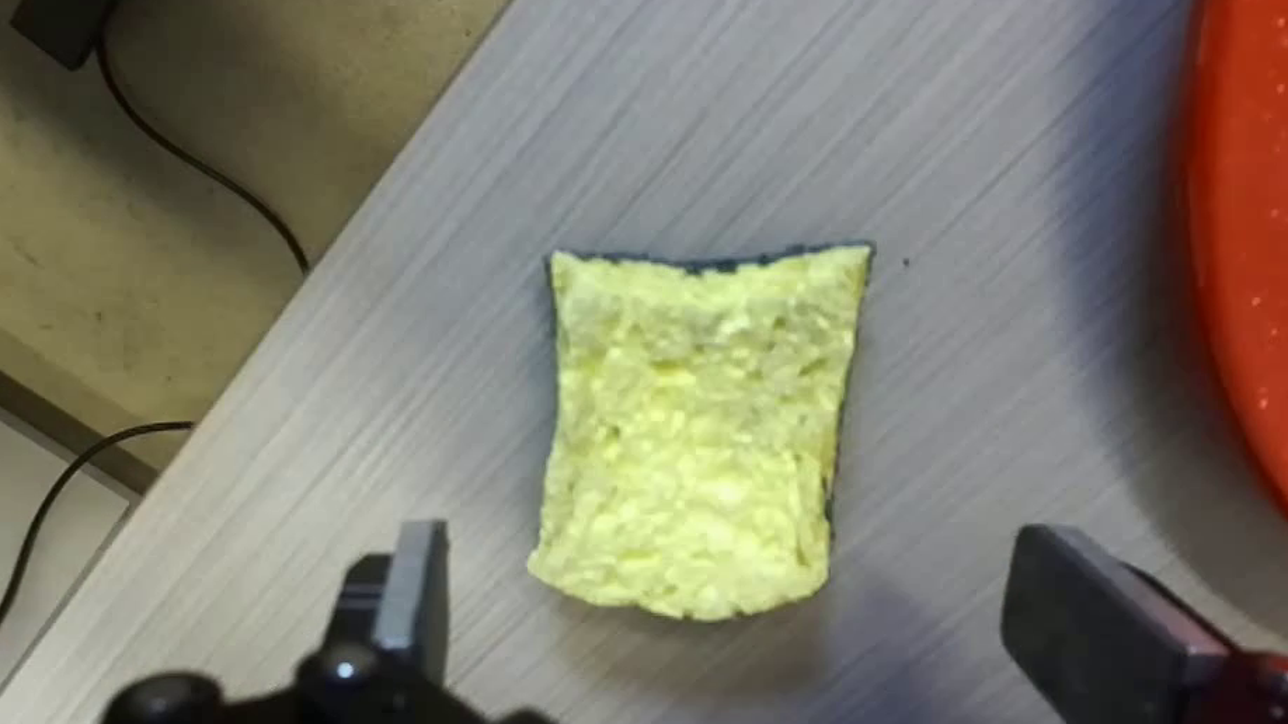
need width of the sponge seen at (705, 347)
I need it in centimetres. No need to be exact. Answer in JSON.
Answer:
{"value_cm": 5}
